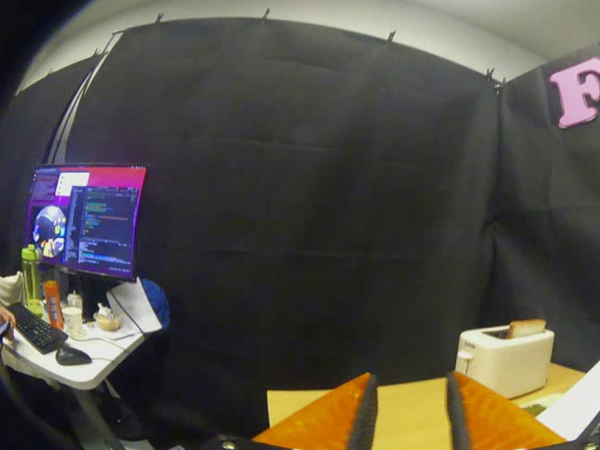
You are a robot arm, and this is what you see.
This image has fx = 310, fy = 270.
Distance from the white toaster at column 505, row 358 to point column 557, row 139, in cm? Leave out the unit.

86.9

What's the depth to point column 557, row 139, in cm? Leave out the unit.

72.7

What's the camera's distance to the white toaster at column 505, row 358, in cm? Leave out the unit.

40.2

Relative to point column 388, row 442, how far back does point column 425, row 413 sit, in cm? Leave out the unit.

7.8

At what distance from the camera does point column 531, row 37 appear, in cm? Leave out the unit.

152.4

